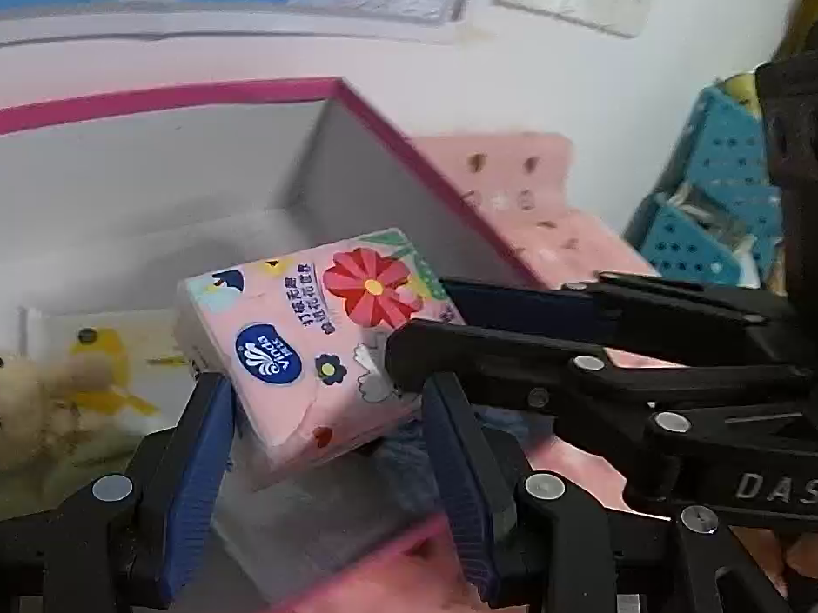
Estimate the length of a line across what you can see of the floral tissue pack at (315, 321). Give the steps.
Physical span ≈ 5.2 cm
Opposite edges: (284, 256), (371, 439)
Apparent span = √((371 − 284)² + (439 − 256)²) = 203 px
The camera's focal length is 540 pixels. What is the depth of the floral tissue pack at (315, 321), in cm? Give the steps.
Distance = focal length × physical span / apparent span = 540 × 5.2 / 203 = 13.8 cm
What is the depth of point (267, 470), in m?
0.12
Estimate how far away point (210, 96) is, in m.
0.28
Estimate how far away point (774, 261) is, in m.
0.86
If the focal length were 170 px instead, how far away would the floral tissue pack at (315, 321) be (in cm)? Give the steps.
Distance = focal length × physical span / apparent span = 170 × 5.2 / 203 = 4.4 cm
